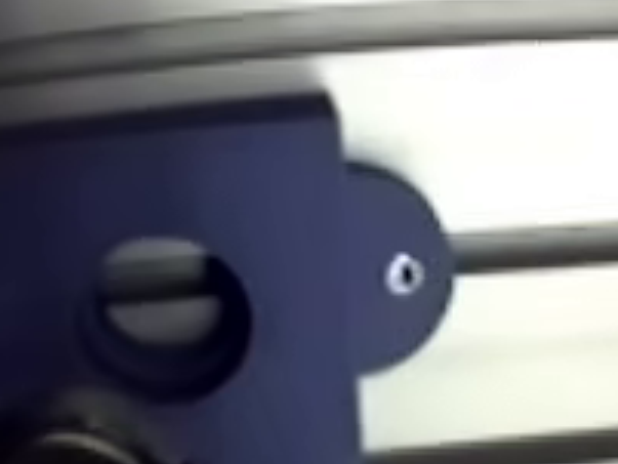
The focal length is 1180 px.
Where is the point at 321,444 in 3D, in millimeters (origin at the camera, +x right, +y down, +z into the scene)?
(2, 43, 235)

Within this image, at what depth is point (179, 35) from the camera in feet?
0.784

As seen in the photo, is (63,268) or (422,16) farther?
(422,16)

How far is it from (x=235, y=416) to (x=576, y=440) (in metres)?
0.090

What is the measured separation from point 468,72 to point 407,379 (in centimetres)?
7.0

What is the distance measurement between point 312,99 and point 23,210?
0.195 feet

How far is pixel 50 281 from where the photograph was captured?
222mm

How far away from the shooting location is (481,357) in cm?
26.0

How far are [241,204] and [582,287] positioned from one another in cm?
8.3

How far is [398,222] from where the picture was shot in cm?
24.0

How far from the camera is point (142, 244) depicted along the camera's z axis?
0.245 m

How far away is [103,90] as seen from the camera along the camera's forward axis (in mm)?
237

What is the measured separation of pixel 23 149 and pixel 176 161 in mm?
29

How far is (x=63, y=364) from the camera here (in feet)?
0.747

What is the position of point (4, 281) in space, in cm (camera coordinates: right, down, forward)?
(-5.8, 0.9, 22.2)

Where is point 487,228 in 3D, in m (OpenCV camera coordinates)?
(0.038, -0.001, 0.251)

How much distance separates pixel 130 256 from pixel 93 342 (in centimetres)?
2.2

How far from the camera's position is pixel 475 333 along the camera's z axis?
0.258m

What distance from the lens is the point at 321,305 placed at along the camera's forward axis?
0.227 m
